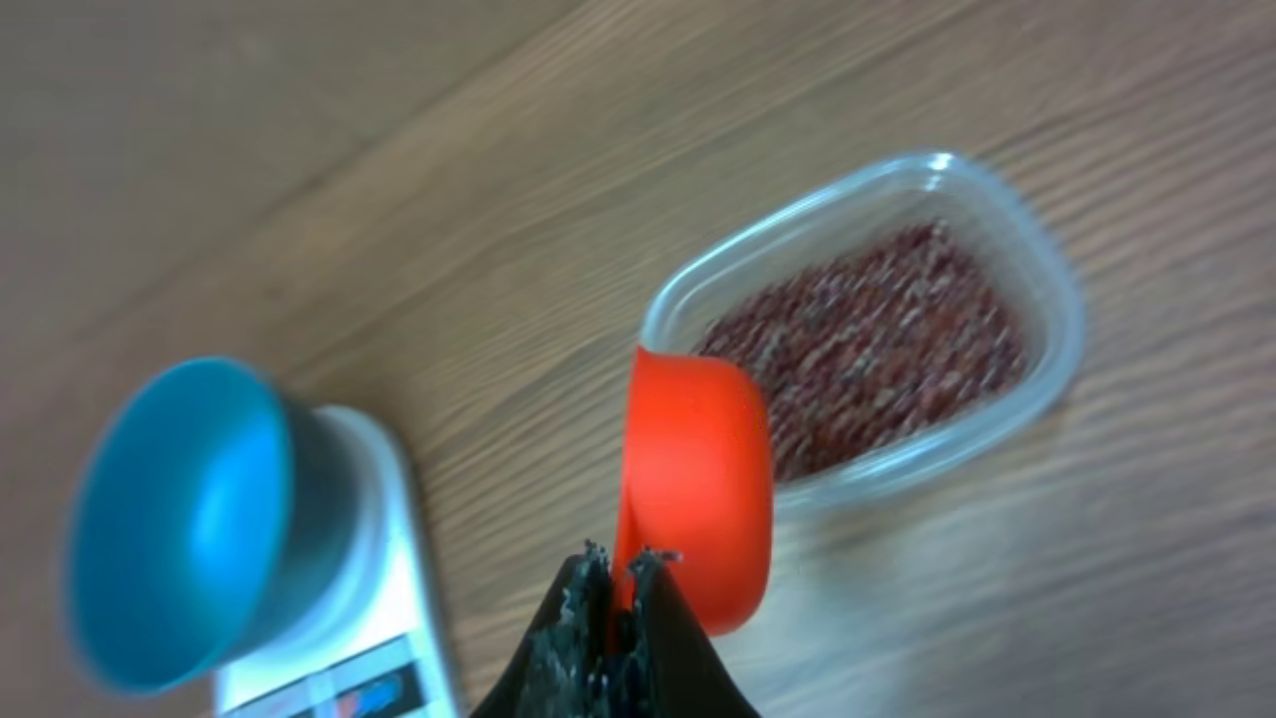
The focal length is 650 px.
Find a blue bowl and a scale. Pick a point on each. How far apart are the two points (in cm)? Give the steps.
Blue bowl: pixel (214, 515), depth ≈ 40.3 cm
Scale: pixel (351, 665), depth ≈ 35.9 cm
Gap in the image plane ≈ 12.8 cm
Depth gap = 40.3 - 35.9 = 4.4 cm
Distance = √(gap in the image plane² + depth gap²) = √(12.8² + 4.4²) = 13.5 cm
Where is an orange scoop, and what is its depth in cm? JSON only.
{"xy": [698, 445], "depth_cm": 12.4}
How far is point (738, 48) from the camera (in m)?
0.399
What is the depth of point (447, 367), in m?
0.419
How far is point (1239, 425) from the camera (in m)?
0.253
